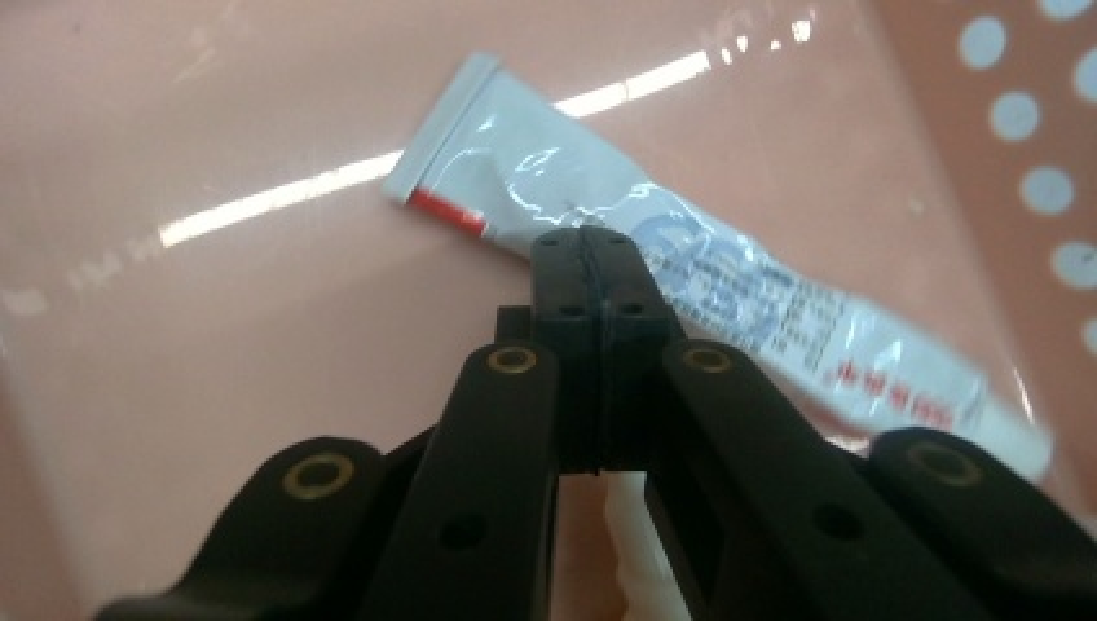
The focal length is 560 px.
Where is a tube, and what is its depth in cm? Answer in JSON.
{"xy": [725, 304], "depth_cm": 9.8}
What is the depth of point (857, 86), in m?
0.124
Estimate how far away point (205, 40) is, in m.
0.115
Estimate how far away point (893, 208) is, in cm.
12.3
